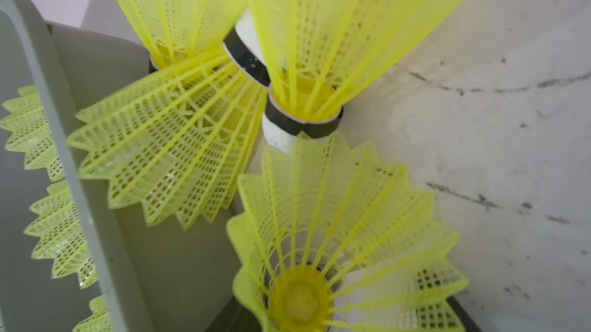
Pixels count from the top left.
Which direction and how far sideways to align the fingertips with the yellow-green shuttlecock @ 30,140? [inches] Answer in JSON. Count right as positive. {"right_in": -6.5}
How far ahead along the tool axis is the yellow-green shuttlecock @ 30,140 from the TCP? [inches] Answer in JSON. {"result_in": 2.7}
